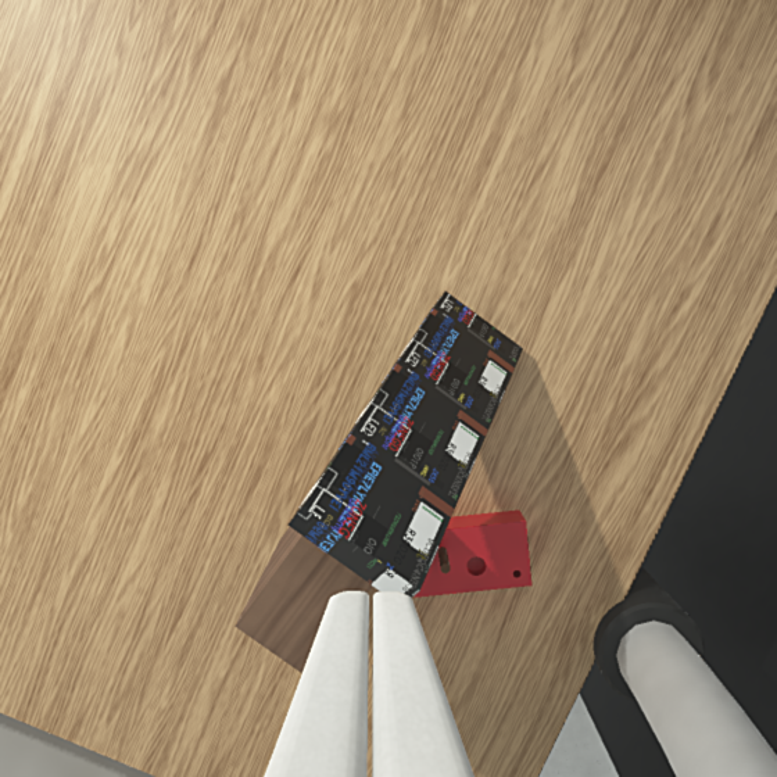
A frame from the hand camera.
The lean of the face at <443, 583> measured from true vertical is 90 degrees.
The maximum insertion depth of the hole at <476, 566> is 0.01 m.
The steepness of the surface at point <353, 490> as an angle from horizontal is 54 degrees.
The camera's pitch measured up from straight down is 6 degrees.
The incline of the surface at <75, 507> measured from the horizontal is 0 degrees.
